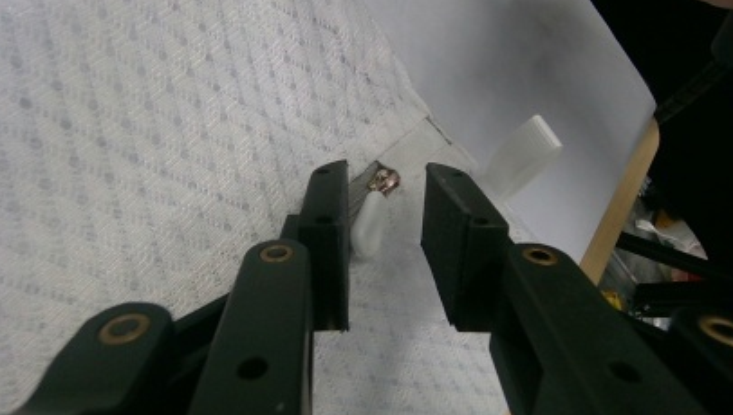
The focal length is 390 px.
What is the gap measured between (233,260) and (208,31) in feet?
0.22

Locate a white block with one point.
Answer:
(522, 154)

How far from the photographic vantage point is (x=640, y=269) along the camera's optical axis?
1.29 meters

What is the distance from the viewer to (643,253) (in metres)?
1.19

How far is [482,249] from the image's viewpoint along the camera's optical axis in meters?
0.08

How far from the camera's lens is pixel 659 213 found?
4.609 feet

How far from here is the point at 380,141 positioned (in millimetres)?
134

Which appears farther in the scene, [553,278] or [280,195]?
[280,195]

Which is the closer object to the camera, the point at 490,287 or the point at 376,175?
the point at 490,287

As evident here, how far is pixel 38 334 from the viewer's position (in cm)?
7.9

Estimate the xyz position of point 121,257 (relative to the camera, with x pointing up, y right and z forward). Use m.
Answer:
(-0.011, -0.056, 0.089)

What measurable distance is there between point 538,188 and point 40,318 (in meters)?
0.17

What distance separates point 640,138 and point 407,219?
186mm

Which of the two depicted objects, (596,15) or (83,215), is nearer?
(83,215)

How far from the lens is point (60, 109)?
89 mm

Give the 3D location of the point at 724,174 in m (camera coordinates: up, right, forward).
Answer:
(0.096, 1.026, 1.127)

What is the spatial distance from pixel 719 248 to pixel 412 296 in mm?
1534

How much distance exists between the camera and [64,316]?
81mm
